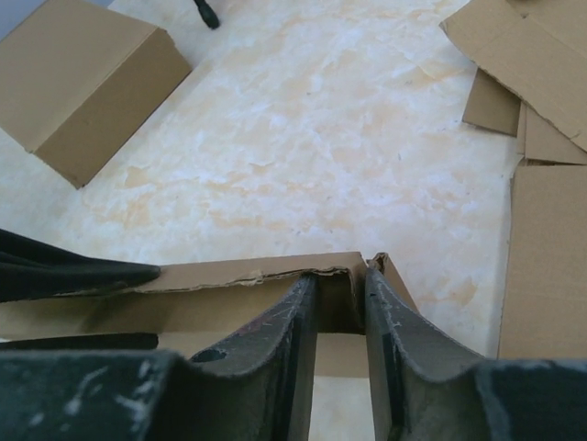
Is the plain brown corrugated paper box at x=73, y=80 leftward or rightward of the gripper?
left

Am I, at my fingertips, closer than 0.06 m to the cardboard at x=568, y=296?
no

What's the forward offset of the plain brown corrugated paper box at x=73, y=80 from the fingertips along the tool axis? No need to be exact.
31 cm

